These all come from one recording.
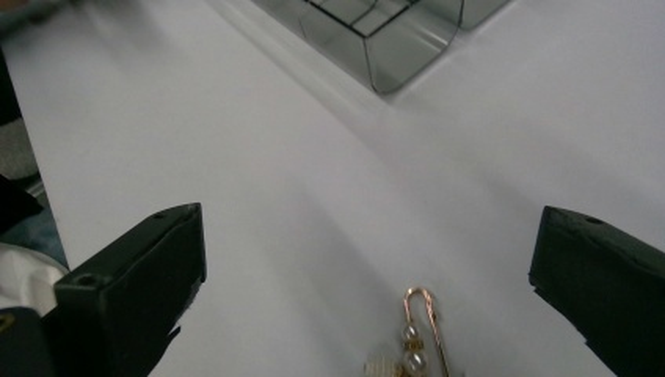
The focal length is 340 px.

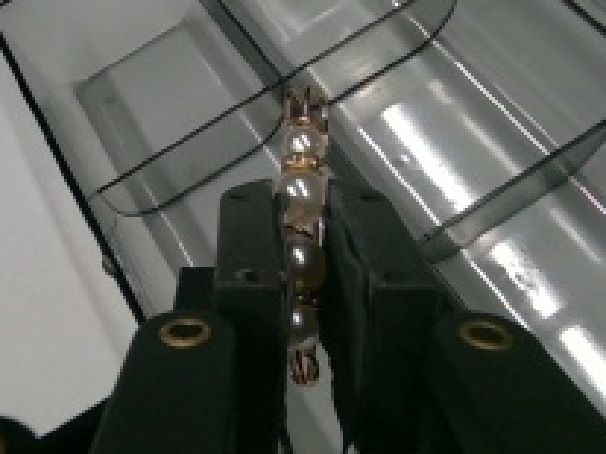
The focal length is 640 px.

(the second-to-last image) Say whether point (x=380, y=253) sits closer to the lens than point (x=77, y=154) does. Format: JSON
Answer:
{"answer": true}
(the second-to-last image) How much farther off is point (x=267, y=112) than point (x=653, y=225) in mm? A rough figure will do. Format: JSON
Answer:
{"answer_mm": 71}
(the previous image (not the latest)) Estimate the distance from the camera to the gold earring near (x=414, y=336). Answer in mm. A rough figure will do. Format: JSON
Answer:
{"answer_mm": 128}
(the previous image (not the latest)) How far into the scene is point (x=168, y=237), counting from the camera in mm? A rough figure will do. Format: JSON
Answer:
{"answer_mm": 70}
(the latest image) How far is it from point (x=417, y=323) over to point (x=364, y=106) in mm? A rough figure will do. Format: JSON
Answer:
{"answer_mm": 130}
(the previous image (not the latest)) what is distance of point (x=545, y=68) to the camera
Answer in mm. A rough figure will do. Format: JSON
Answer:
{"answer_mm": 169}
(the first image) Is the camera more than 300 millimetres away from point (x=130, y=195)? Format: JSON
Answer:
{"answer": false}
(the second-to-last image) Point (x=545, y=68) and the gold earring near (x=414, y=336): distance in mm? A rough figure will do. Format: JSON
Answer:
{"answer_mm": 144}
